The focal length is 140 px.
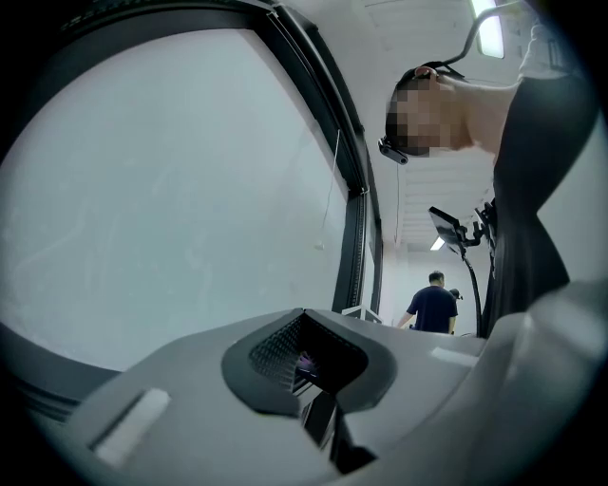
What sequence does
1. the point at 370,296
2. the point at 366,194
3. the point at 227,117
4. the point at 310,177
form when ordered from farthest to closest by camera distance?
the point at 370,296 → the point at 366,194 → the point at 310,177 → the point at 227,117

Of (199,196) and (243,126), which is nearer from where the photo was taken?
(199,196)

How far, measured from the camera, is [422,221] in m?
2.389

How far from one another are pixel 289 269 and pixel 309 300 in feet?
0.439

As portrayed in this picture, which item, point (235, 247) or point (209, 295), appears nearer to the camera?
point (209, 295)

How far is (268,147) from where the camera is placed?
0.256 m

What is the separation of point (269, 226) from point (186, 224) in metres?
0.143

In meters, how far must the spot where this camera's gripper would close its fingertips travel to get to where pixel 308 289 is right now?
0.280

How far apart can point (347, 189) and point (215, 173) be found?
0.689 m

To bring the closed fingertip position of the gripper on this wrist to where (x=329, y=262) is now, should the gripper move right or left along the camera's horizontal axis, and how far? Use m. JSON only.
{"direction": "right", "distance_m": 0.080}

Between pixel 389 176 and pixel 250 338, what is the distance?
7.143 ft

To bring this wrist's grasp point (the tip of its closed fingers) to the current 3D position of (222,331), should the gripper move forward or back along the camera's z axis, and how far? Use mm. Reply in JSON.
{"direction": "back", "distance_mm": 44}

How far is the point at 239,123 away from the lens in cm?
19.5

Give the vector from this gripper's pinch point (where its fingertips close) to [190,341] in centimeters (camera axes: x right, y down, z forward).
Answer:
(-6.5, -0.4, -5.8)

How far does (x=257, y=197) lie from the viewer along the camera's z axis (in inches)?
9.44

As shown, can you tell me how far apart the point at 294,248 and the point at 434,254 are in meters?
4.361

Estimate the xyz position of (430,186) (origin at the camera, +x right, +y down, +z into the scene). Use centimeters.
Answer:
(187.2, -83.5, 164.0)

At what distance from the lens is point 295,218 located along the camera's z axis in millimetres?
337

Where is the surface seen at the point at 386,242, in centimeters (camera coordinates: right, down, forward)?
(206.2, -0.2, 333.9)

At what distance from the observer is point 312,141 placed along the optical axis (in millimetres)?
413

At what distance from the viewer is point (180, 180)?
13.2cm

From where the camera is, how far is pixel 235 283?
0.657 feet

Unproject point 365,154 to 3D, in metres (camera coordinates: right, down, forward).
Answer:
(0.458, -0.669, 0.936)

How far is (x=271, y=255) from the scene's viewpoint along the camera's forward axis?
267mm

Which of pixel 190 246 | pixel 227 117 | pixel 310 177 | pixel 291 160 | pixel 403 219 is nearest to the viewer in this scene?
pixel 190 246

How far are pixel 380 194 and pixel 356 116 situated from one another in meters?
1.226

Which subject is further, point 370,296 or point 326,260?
point 370,296
